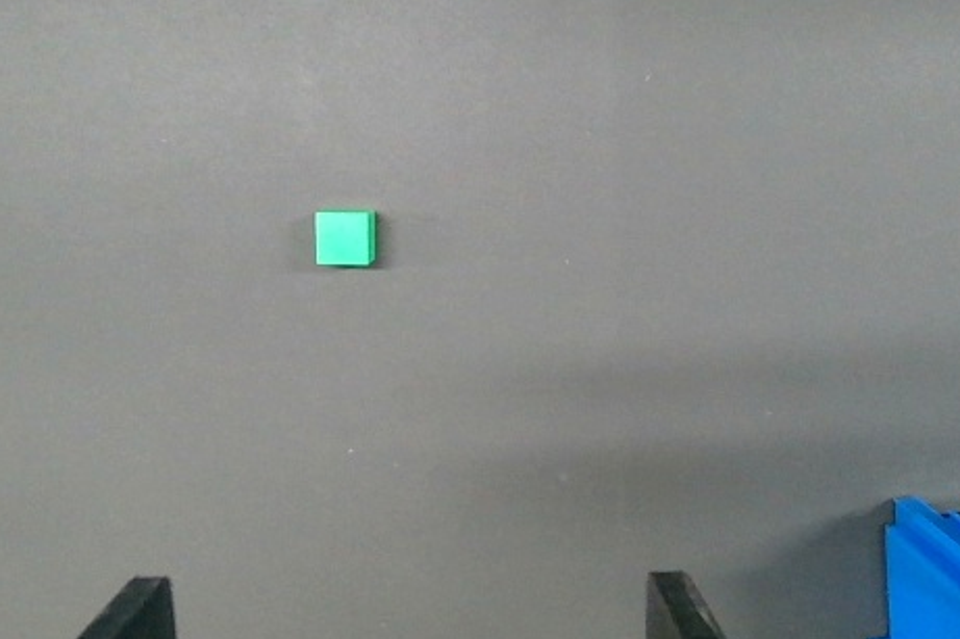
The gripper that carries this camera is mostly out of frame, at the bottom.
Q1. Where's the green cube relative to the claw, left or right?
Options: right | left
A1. left

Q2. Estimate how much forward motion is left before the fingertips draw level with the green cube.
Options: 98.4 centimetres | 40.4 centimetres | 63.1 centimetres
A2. 40.4 centimetres

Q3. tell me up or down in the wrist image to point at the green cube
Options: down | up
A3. up

